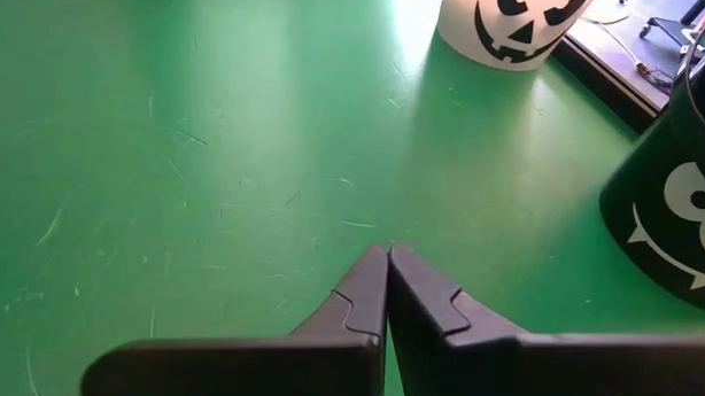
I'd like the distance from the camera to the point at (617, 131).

30.8 cm

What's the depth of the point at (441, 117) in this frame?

27.3 cm

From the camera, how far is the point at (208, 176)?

20.1 cm

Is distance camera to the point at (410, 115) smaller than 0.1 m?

no

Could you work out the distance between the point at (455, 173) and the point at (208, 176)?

14.8 cm

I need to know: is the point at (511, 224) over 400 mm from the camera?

no

